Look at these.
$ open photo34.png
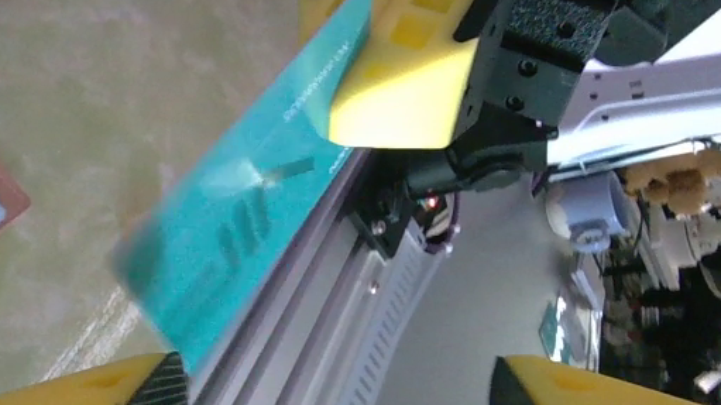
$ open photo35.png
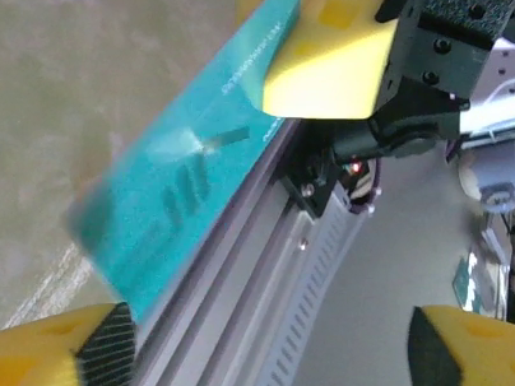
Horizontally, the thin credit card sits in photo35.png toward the left.
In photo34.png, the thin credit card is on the left.
